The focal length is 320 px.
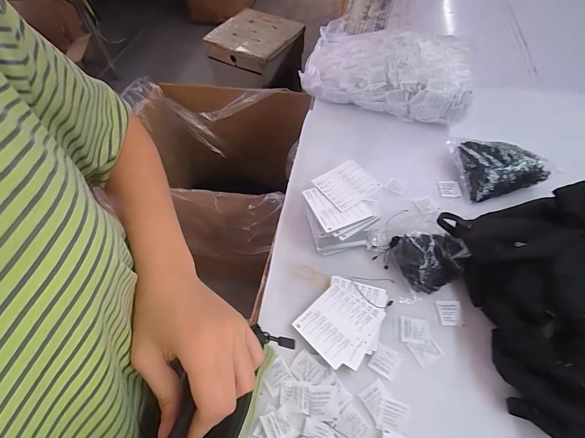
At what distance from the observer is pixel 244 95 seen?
1.154 meters

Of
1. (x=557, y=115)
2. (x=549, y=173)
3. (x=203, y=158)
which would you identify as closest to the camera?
(x=549, y=173)

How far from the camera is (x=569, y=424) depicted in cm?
38.7

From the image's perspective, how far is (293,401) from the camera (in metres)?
0.437

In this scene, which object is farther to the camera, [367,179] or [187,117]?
[187,117]

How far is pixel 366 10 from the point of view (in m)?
1.176

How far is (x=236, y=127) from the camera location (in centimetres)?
131.1

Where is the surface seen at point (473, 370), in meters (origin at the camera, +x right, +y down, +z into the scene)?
(0.261, 0.219, 0.457)

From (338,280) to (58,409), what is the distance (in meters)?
0.414

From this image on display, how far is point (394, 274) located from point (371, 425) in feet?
0.748

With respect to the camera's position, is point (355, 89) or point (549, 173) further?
point (355, 89)

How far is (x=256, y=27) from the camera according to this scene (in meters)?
1.723

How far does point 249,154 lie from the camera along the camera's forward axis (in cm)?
140.2

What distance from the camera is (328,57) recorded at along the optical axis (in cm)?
88.0

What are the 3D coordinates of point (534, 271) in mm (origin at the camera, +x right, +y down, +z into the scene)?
(337, 73, 442)

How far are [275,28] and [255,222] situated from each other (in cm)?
129.7

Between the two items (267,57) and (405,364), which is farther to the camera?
(267,57)

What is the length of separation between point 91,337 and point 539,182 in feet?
2.541

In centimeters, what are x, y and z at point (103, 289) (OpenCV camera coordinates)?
(-11.2, 4.2, 18.9)

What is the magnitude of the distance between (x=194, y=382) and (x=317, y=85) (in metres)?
0.765

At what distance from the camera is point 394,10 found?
1.213 meters

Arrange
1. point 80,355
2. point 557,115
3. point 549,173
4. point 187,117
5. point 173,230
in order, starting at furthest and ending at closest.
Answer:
1. point 187,117
2. point 557,115
3. point 549,173
4. point 173,230
5. point 80,355

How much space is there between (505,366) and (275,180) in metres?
1.167
